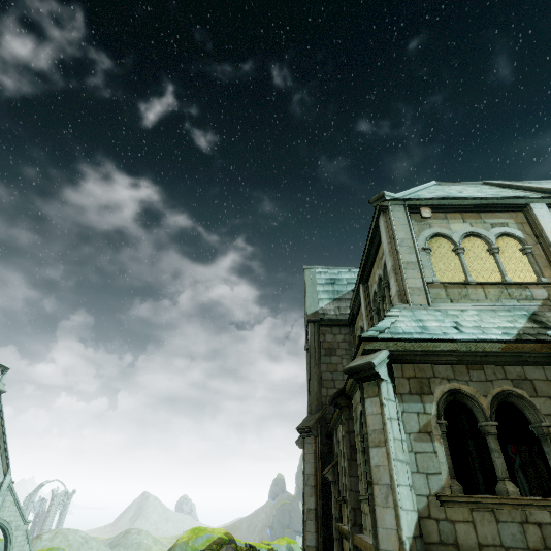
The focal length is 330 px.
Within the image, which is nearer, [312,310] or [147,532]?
[312,310]

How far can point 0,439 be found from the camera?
2809 centimetres

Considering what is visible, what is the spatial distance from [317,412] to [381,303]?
269 inches

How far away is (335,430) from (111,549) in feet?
236

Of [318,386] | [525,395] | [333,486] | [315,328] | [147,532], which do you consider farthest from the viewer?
[147,532]

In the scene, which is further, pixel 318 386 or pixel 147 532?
pixel 147 532

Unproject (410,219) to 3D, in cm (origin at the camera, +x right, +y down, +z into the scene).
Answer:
(434, -178, 1064)

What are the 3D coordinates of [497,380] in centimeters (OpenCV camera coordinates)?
(450, 213, 658)

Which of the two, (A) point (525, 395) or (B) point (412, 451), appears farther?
(A) point (525, 395)

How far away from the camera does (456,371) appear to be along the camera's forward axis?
6720 mm

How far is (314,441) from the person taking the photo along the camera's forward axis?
14.7 m

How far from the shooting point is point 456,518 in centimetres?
534

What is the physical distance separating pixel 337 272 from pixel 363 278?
8.12 metres

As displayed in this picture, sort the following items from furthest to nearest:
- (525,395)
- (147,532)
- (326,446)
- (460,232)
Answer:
1. (147,532)
2. (326,446)
3. (460,232)
4. (525,395)

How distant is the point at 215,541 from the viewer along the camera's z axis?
93.5 ft

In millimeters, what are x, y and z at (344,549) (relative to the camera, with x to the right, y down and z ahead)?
(2364, 9434, 11083)

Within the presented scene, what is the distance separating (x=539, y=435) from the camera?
6103 mm

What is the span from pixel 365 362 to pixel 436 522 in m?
2.76

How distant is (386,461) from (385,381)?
1418mm

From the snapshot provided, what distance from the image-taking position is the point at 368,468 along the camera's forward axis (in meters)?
5.78

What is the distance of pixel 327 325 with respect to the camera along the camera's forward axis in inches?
721

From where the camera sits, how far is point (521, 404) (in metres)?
6.42

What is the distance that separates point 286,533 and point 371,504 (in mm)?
82645
